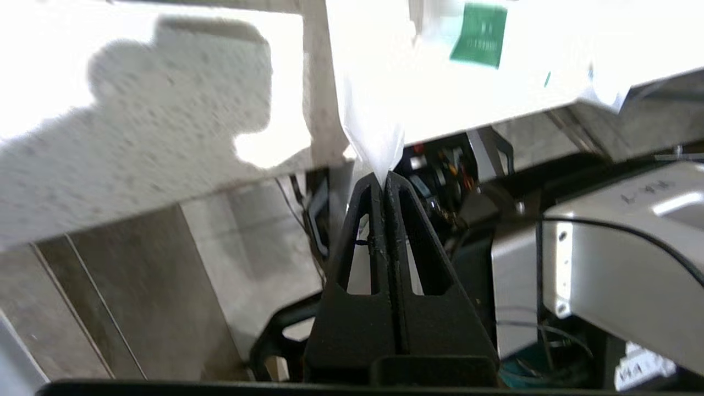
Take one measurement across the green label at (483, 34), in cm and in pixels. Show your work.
Physical span ≈ 2.2 cm
Endpoints: (461, 30), (503, 38)
Span in the image = √((503 - 461)² + (38 - 30)²) = 43 px
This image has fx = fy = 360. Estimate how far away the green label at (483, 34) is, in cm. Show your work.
Depth = focal length · physical span / span in the image = 360 · 2.2 / 43 = 18.4 cm
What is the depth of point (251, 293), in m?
1.159
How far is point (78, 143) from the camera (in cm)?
15.5
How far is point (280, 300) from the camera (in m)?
1.199
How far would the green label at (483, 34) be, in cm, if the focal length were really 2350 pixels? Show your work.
Depth = focal length · physical span / span in the image = 2350 · 2.2 / 43 = 120.2 cm
